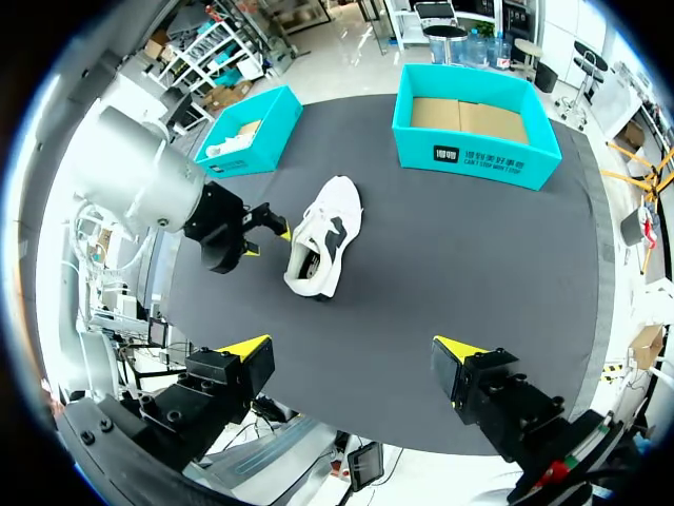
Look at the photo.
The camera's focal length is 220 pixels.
[INFO] width of the shoe seen at (329, 227): 11.4 centimeters
